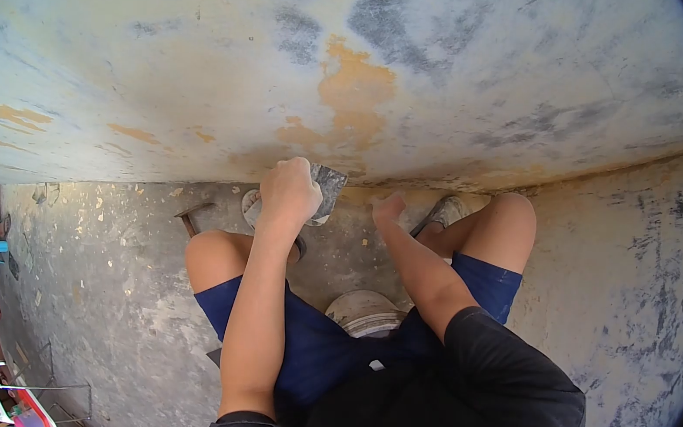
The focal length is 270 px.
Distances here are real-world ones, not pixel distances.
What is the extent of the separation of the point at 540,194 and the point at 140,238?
1.402 m

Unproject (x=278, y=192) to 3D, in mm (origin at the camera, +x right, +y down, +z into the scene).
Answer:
(-78, -26, 327)

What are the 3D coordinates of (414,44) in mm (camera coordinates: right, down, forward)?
(56, -124, 164)

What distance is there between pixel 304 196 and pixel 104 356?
55.90 inches

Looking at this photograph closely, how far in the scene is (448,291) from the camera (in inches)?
14.78

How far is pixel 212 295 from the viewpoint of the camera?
0.339m

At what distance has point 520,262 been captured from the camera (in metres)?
0.374

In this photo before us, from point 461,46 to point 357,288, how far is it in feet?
2.703

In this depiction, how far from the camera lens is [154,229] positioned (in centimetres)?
83.5

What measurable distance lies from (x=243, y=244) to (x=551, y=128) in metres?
0.476

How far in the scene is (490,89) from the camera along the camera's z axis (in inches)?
8.17

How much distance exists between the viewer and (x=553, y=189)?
0.576 metres

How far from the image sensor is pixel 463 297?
353 mm

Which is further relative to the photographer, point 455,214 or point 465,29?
point 455,214

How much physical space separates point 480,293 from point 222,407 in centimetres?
42.5

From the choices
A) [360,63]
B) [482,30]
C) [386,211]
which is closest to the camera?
[482,30]

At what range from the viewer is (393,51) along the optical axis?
174 mm

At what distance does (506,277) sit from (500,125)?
0.243 meters

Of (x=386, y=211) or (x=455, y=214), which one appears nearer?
(x=386, y=211)

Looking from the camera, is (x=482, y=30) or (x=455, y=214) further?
(x=455, y=214)

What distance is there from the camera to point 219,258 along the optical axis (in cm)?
34.0

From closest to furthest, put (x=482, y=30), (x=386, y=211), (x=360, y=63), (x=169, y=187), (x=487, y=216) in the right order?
1. (x=482, y=30)
2. (x=360, y=63)
3. (x=487, y=216)
4. (x=386, y=211)
5. (x=169, y=187)

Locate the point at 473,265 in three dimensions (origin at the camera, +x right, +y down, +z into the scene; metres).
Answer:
(0.229, 0.090, 0.416)
